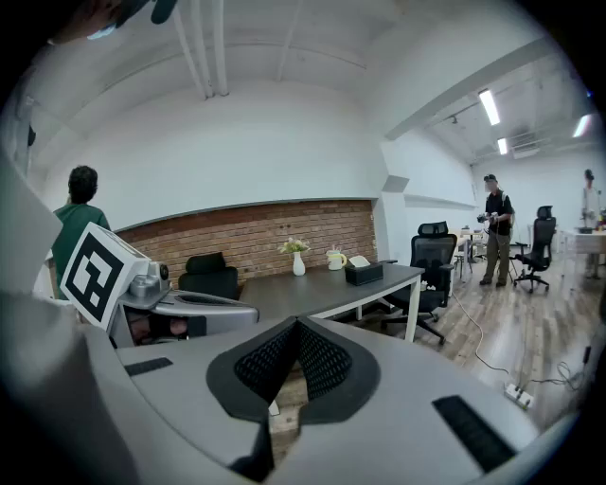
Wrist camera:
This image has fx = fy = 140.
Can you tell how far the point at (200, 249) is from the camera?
1144 mm
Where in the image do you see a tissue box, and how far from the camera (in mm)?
(363, 273), 770 mm
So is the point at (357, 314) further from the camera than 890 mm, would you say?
yes
